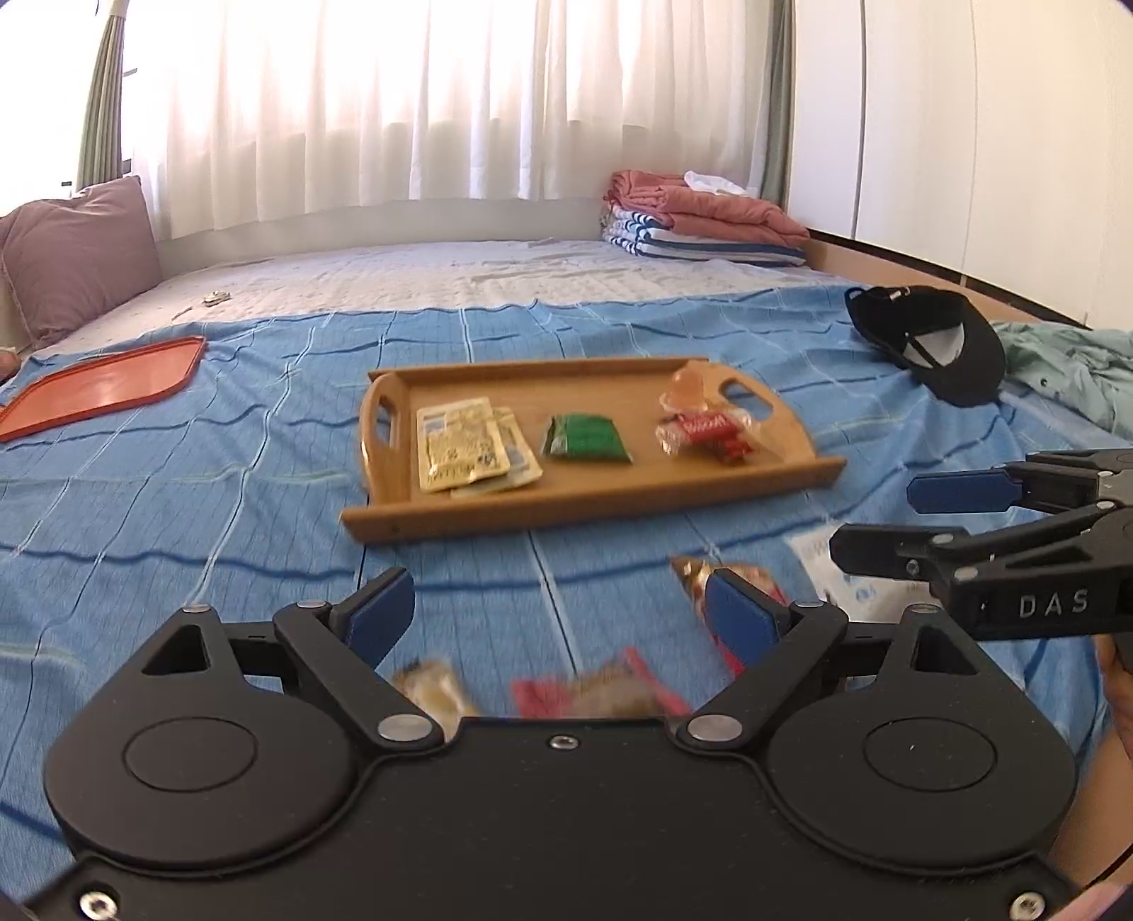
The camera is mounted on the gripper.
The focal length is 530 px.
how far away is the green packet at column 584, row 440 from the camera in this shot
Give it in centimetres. About 39.8 centimetres from the camera.
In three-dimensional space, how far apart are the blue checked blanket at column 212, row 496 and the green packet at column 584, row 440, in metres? I get 0.285 metres.
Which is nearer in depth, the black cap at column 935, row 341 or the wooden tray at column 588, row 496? Going with the wooden tray.
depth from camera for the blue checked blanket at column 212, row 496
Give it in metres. 0.325 metres or so.
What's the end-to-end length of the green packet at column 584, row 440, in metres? I'd guess 0.057 metres.
